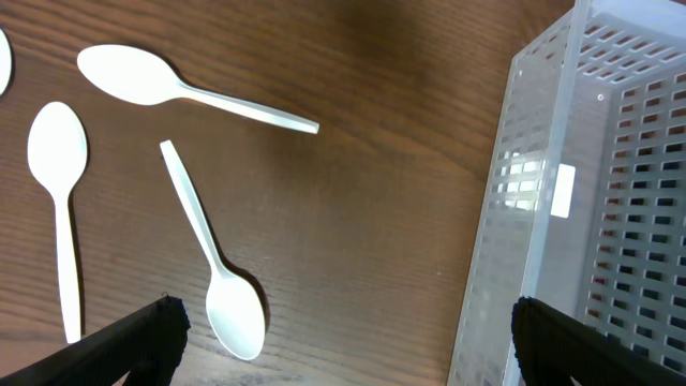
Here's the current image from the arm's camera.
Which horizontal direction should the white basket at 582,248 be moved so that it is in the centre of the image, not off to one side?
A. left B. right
A. left
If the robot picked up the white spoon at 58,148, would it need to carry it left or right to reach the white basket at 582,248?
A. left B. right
B. right
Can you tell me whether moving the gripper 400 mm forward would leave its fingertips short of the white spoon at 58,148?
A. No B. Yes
A. No
